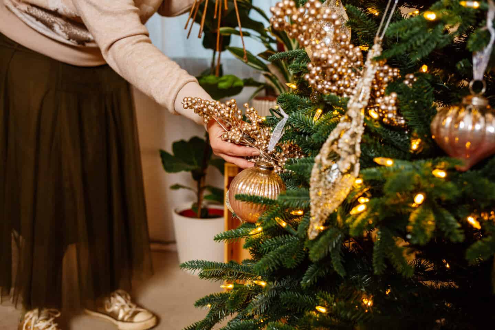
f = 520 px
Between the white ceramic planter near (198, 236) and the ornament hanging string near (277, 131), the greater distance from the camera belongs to the white ceramic planter.
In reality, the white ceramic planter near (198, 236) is 0.19 metres wide.
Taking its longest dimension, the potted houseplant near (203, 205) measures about 0.42 metres.
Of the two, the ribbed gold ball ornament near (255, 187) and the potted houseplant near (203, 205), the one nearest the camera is the ribbed gold ball ornament.
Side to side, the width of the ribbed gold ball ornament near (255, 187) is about 0.11 metres.
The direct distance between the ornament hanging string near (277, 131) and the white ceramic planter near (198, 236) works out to 0.92 metres.
